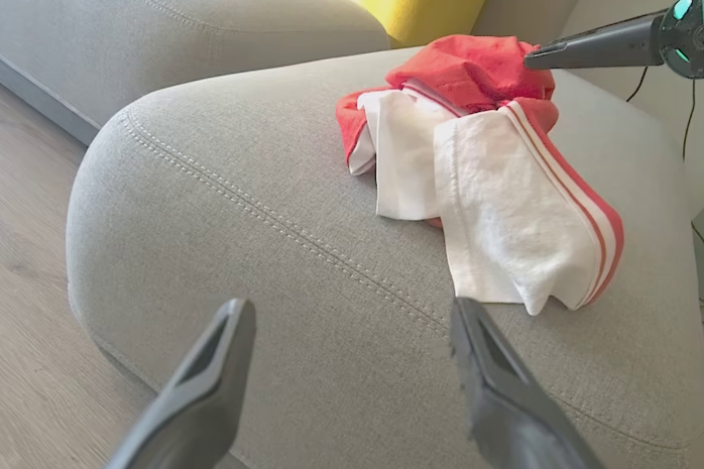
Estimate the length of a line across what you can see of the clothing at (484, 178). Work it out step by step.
Real size ~ 21.0 cm
Endpoints: (409, 57), (562, 302)
Size in pixels = sqrt((562 - 409)**2 + (302 - 57)**2) = 289 px
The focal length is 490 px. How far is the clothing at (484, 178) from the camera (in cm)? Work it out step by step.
Depth = focal length * real size / size in pixels = 490 * 21.0 / 289 = 35.6 cm
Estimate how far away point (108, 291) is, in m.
0.422
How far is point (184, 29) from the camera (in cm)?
63.7
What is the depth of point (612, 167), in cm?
57.7
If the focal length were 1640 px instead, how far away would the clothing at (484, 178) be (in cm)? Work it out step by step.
Depth = focal length * real size / size in pixels = 1640 * 21.0 / 289 = 119.2 cm
